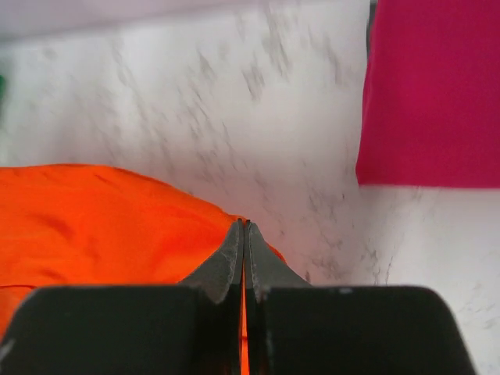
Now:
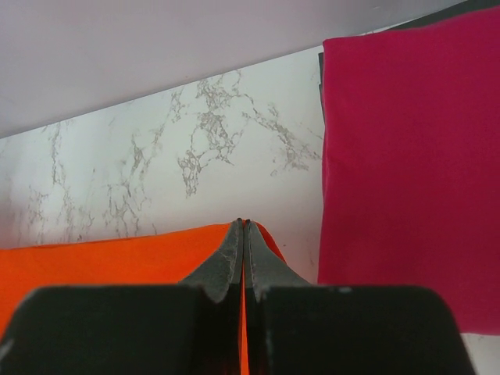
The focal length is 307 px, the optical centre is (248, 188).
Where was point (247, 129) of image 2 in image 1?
[303, 51]
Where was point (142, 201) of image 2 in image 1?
[213, 102]
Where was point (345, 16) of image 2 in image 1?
out of view
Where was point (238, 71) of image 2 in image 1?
out of view
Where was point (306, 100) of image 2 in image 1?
[353, 31]
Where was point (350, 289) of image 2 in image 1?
on the gripper
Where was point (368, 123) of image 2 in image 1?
[402, 54]
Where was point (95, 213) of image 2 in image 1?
[170, 111]
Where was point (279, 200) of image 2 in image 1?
[327, 106]
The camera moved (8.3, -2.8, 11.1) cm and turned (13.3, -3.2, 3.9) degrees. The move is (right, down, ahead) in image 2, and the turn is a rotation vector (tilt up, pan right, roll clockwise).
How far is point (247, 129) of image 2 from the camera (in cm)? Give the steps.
Match in image 1: (303, 51)
Lens distortion: small
With the camera's turn undone = (303, 51) rotated by (-13.3, 3.2, -3.9) degrees = (310, 125)
Parallax in x = 310 - 247 = 63 px
Pixels from centre = 310 - 248 = 62 px
Depth = (focal length × move right - pixels from centre × move ahead) / parallax = (307 × 8.3 - 62 × 11.1) / 63 = (2548.1 - 688.2) / 63 = 1859.9 / 63 = 29.5 cm
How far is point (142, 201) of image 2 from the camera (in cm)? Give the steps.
Match in image 1: (213, 102)
Lens distortion: small
With the camera's turn undone = (213, 102) rotated by (-13.3, 3.2, -3.9) degrees = (228, 177)
Parallax in x = 228 - 142 = 86 px
Pixels from centre = 228 - 248 = -20 px
Depth = (focal length × move right - pixels from centre × move ahead) / parallax = (307 × 8.3 - (-20) × 11.1) / 86 = (2548.1 - (-222)) / 86 = 2770.1 / 86 = 32.2 cm
